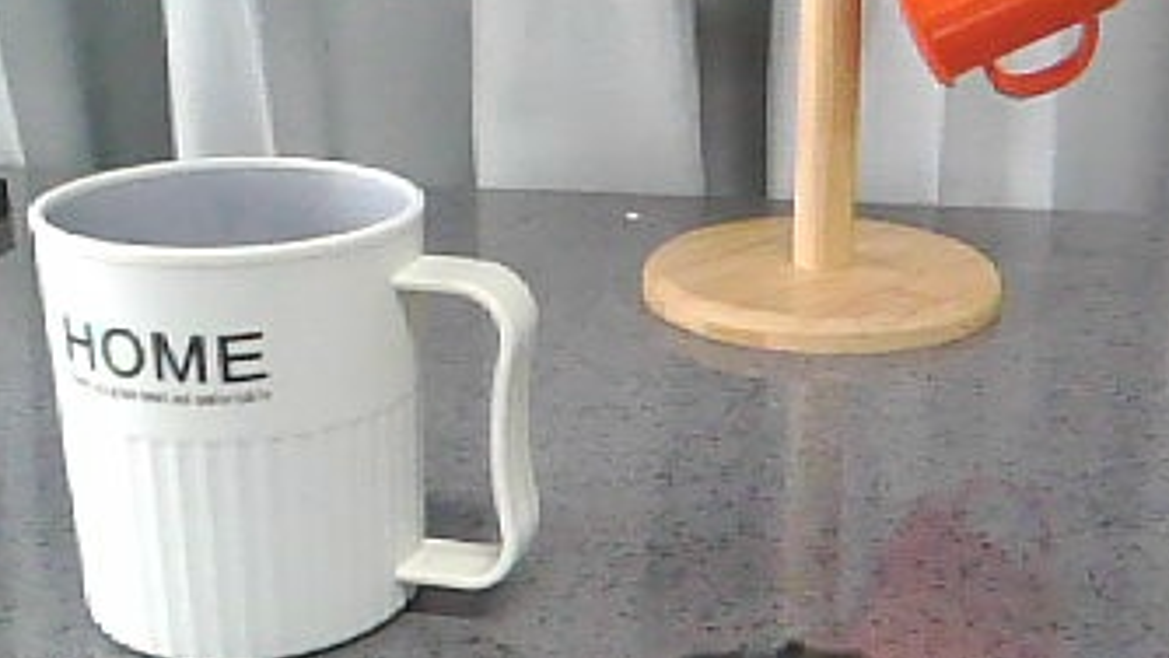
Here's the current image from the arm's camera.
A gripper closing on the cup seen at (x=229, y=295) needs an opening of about 10.0 cm.
